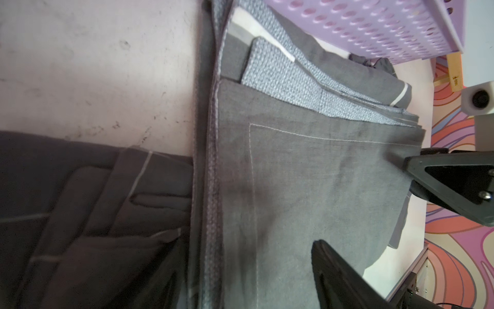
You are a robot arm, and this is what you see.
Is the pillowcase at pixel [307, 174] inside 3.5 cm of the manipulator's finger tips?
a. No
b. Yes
a
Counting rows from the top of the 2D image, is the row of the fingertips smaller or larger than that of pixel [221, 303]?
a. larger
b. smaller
b
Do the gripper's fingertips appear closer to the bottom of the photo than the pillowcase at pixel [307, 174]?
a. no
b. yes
b
